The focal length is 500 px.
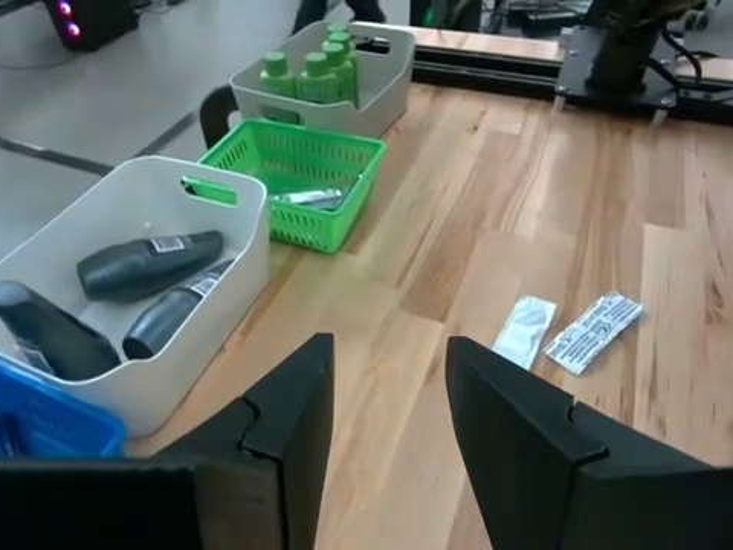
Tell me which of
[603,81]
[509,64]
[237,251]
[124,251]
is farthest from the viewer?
[509,64]

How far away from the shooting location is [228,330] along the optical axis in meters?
0.366

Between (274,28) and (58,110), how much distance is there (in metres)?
1.466

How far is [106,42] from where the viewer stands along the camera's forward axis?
10.569 feet

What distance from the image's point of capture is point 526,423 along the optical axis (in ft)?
0.228

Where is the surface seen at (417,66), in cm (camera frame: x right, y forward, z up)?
(6.7, 66.0, 27.7)

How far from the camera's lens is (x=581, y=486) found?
57mm

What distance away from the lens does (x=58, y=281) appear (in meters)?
0.357

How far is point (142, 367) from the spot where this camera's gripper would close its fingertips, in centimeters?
21.6

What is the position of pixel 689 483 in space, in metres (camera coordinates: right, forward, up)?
(0.027, 0.042, -0.017)

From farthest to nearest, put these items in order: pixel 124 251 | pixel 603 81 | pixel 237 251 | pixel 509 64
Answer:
1. pixel 509 64
2. pixel 603 81
3. pixel 237 251
4. pixel 124 251

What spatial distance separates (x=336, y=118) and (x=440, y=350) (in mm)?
246

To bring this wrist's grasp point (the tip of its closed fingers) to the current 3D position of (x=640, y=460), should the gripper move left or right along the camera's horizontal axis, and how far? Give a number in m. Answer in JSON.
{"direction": "right", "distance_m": 0.026}

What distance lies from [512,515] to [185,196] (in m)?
0.397

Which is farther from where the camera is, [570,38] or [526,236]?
[570,38]

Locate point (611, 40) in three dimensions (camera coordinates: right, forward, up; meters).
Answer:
(0.268, 0.550, 0.257)

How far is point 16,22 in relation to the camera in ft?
11.232

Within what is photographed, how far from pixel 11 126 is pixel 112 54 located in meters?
0.900

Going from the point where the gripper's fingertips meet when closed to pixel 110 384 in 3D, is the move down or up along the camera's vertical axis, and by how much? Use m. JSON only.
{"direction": "down", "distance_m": 0.039}

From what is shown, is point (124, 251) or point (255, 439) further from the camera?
point (124, 251)

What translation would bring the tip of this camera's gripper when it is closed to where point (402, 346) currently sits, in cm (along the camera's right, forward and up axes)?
(2.0, 25.2, -3.2)

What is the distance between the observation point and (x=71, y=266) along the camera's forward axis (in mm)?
364

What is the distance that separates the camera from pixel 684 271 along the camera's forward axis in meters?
0.405

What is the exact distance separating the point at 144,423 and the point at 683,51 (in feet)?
2.312

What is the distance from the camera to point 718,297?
1.263 ft

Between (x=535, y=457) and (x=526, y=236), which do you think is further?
(x=526, y=236)

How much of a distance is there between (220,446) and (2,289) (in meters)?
0.259
